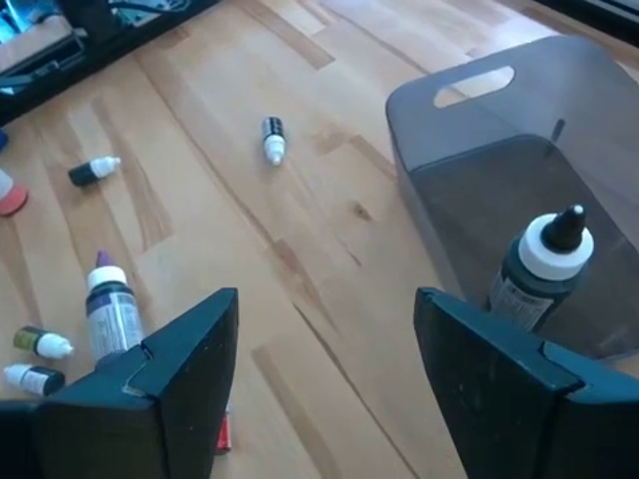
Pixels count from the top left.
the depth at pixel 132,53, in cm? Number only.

51.1

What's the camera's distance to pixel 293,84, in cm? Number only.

43.2

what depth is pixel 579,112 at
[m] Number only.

0.318

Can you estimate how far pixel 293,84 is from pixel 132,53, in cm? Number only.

22.8

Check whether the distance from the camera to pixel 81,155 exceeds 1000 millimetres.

no

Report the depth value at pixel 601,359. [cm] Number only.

26.2

